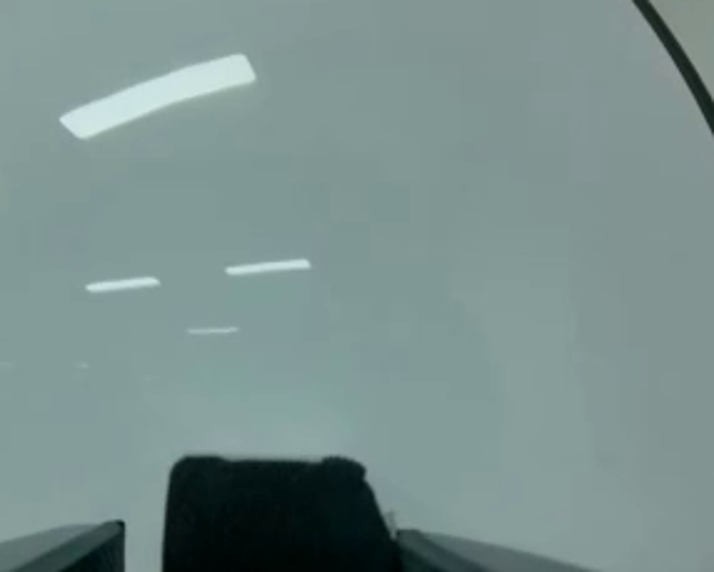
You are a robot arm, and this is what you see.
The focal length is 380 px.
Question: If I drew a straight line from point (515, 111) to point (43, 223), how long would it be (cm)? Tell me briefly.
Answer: It comes to 22.5 cm.

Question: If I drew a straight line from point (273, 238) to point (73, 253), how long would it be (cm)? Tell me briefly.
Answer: It comes to 8.7 cm.

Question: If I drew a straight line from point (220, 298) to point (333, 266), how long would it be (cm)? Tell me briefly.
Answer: It comes to 4.3 cm.

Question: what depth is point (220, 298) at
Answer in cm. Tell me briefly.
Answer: Looks like 13.2 cm.

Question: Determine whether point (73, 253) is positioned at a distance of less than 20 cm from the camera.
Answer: yep

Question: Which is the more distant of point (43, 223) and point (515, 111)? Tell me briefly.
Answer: It's point (515, 111).

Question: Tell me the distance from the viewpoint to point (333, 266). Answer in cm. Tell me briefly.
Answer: Point (333, 266) sits about 14.0 cm away.

